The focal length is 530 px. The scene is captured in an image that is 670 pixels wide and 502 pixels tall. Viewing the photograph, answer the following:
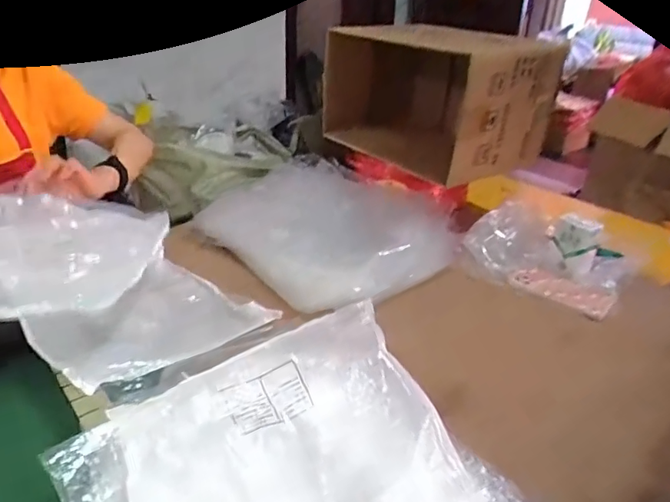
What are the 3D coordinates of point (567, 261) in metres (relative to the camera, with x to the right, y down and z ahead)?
(0.387, 0.017, 0.875)

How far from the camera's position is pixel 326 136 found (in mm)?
1139

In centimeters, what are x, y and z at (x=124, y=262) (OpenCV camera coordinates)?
(-28.2, 1.6, 70.3)

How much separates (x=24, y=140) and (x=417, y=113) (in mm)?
697

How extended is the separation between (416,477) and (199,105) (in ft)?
7.190

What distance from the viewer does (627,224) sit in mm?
1039

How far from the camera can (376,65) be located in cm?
100.6

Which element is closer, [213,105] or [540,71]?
[540,71]

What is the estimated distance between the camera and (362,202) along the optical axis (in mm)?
1021

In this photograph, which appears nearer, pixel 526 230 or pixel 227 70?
pixel 526 230

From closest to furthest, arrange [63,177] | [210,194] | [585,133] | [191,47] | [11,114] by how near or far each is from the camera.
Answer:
[63,177]
[11,114]
[210,194]
[191,47]
[585,133]

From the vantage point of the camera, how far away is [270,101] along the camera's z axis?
243.9 centimetres

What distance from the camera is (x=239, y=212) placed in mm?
975

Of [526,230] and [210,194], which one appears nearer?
[526,230]

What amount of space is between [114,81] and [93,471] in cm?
206.6

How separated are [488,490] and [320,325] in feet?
0.753

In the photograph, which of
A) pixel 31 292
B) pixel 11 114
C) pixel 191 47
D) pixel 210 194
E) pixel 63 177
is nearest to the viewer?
pixel 31 292

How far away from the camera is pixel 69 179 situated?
792 millimetres

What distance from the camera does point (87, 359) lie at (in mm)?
654

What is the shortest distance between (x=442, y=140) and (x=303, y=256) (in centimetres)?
31.6

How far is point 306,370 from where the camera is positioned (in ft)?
1.720

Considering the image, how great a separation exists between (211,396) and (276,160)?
2.542 ft

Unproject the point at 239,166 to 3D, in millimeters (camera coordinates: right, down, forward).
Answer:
(-210, -187, 1157)
